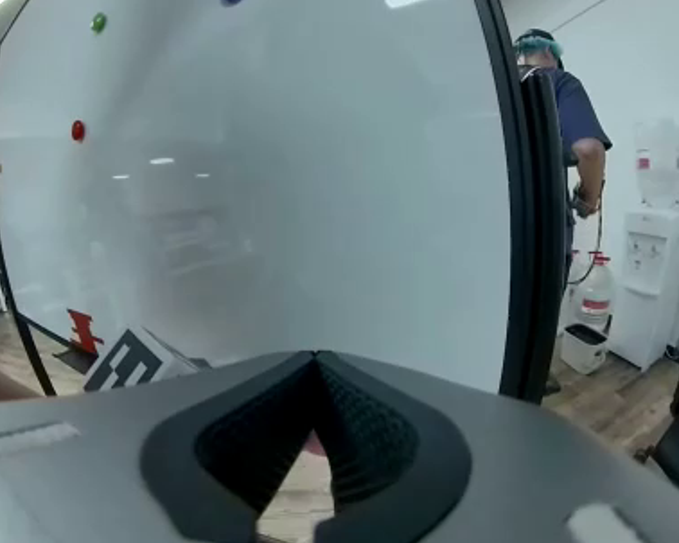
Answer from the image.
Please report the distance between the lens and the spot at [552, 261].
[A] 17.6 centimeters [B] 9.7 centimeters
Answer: A
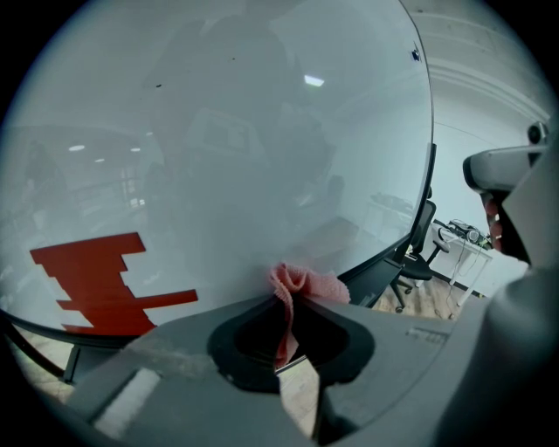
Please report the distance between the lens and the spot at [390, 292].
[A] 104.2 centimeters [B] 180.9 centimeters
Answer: A
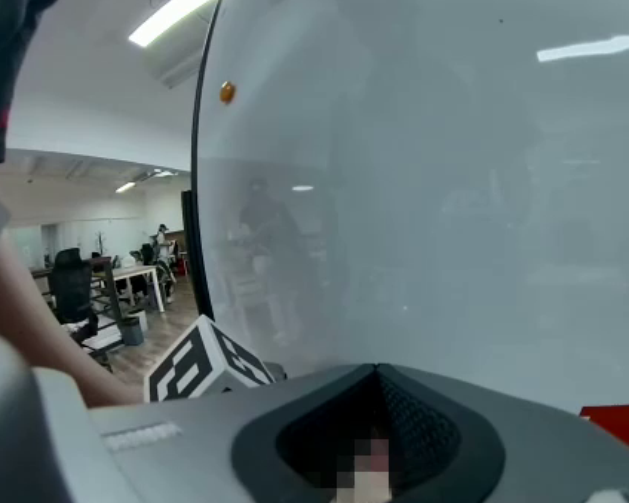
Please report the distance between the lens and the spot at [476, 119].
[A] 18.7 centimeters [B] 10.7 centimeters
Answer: B
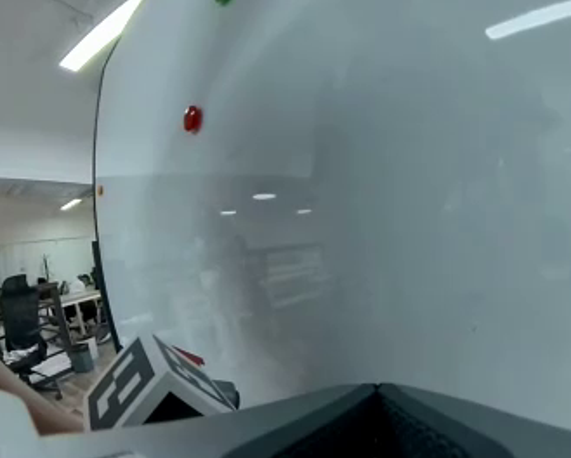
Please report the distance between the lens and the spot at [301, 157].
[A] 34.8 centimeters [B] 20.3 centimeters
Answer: B
